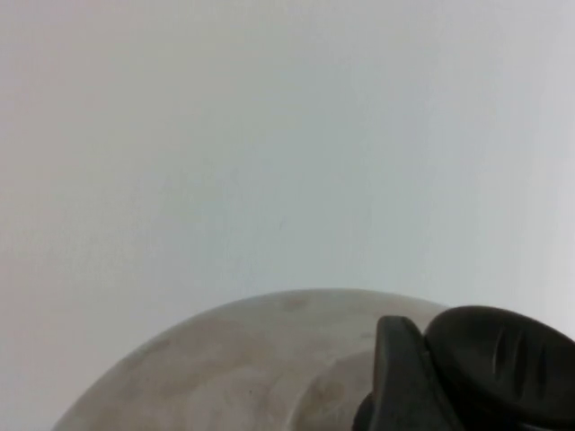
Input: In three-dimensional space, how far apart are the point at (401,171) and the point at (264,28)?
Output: 14.0 centimeters.
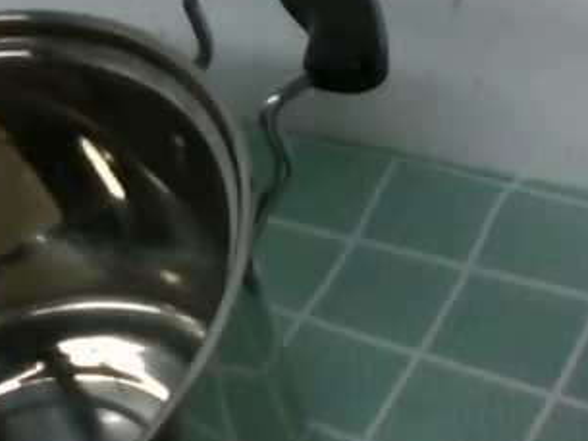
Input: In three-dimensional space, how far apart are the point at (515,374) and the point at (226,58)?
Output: 20.4 centimeters.
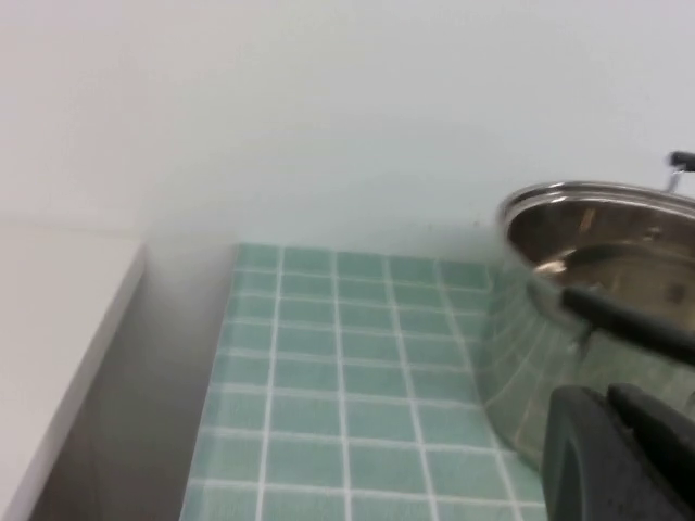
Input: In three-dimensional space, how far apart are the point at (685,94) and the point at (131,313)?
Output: 55.8 centimeters.
